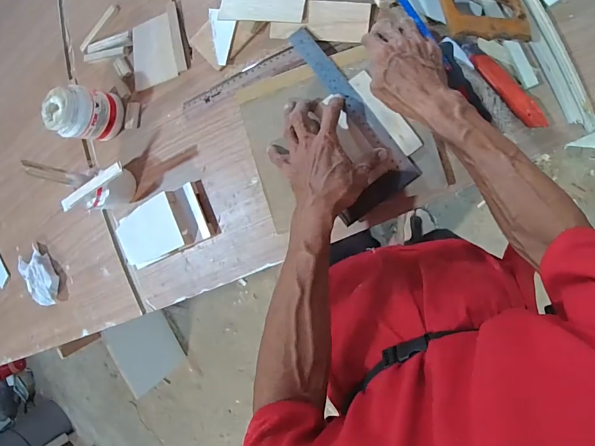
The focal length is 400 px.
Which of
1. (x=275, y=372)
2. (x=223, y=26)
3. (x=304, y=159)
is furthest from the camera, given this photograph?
(x=223, y=26)

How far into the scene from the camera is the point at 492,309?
38.1 centimetres

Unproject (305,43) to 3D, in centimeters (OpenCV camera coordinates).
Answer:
(0.5, -24.2, 49.4)

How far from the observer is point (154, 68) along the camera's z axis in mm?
574

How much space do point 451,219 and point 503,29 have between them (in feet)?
2.977

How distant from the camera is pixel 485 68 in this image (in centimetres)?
44.0

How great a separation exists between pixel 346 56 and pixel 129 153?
14.88 inches

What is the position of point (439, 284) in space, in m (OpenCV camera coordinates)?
(0.167, 0.075, 0.444)

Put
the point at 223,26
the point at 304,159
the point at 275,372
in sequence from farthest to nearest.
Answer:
the point at 223,26, the point at 304,159, the point at 275,372

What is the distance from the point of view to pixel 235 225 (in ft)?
1.881

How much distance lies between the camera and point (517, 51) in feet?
1.386

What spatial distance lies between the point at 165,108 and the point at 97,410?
183.0cm

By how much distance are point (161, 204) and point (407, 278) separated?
1.151ft

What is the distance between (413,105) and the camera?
387 millimetres

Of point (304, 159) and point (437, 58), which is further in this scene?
point (304, 159)

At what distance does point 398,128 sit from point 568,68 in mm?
257

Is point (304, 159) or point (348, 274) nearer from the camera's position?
point (304, 159)

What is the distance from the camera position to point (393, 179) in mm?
484

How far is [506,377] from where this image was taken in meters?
0.225

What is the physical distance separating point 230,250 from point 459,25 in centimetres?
44.1

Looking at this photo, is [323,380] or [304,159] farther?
[304,159]

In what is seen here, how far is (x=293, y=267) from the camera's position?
406mm

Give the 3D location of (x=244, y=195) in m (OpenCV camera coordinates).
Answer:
(-0.076, -0.038, 0.562)
